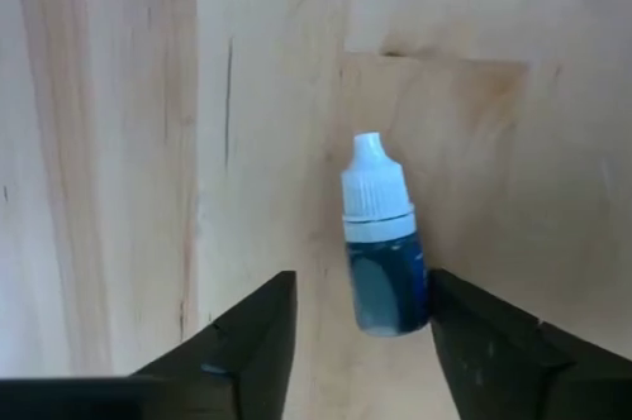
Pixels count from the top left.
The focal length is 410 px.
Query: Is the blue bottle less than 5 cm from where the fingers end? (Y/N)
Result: Y
